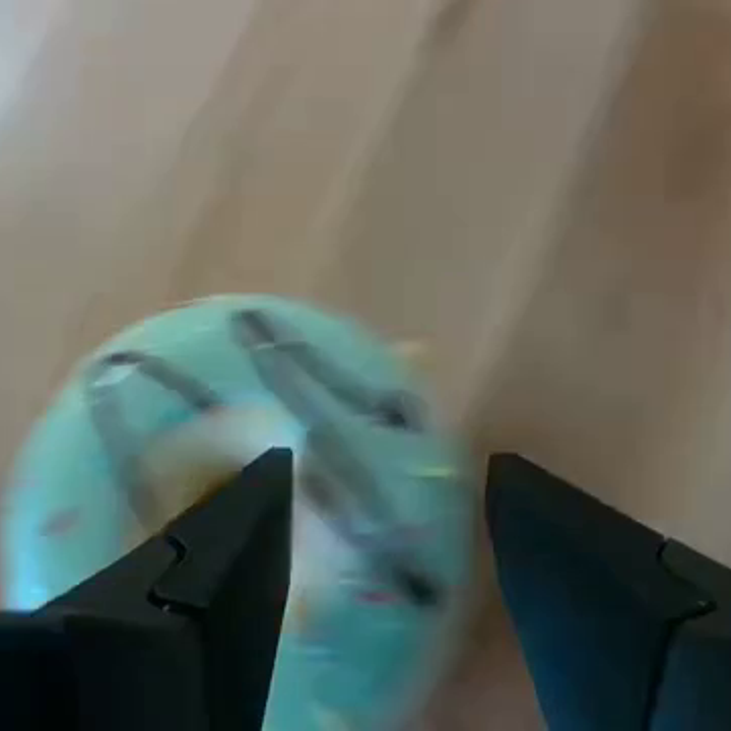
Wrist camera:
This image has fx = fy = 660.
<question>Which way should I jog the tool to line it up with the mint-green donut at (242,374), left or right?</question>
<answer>I'm going with left.</answer>
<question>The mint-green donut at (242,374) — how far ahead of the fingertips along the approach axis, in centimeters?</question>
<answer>About 1.3 centimeters.</answer>
